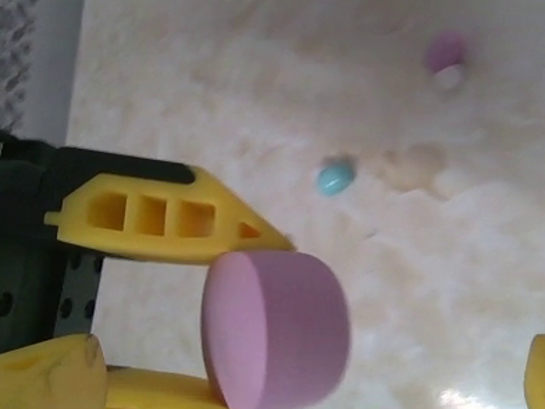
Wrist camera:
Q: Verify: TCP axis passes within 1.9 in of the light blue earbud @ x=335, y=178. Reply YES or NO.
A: NO
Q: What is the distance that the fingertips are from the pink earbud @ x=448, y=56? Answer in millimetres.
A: 194 mm
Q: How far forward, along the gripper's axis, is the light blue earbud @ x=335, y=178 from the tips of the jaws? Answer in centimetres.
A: 20.0 cm
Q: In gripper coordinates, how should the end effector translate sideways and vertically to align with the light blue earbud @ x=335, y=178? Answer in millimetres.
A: right 13 mm; down 72 mm
